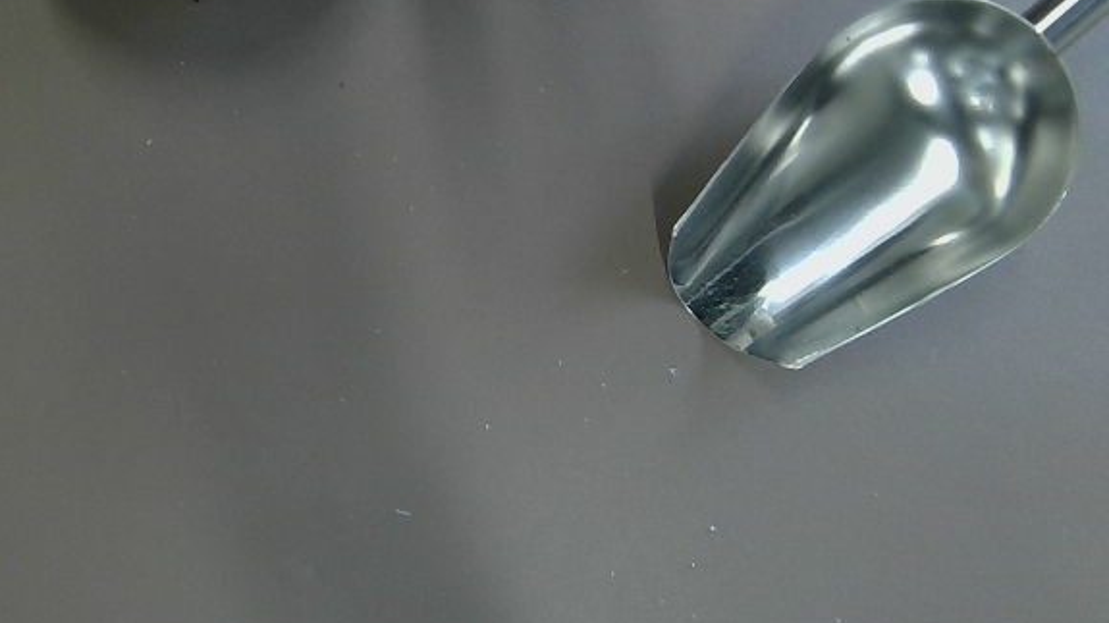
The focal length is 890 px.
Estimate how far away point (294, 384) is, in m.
0.347
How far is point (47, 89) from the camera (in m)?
0.347
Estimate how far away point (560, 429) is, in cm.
34.6
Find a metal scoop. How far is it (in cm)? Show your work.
Position in the image: (878, 188)
Opposite edges: (841, 31), (978, 271)
Size in pixels = √((978 - 841)² + (271 - 31)²) = 276 px
True size ≈ 9.6 cm
Depth = focal length × true size / size in pixels = 890 × 9.6 / 276 = 31.0 cm
